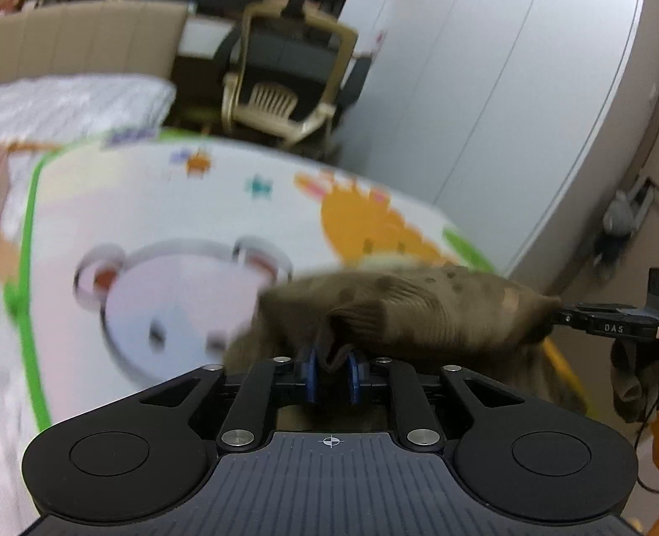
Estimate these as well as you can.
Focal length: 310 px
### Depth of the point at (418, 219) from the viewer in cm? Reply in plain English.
56.5 cm.

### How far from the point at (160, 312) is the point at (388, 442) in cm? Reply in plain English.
Approximately 22.9 cm.

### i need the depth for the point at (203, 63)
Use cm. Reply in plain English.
About 110.8 cm from the camera.

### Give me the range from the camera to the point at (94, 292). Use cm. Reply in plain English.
It's roughly 21.4 cm from the lens.

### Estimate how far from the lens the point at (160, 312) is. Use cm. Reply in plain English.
The point at (160, 312) sits about 23.2 cm away.

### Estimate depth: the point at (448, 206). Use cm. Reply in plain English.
105.4 cm.

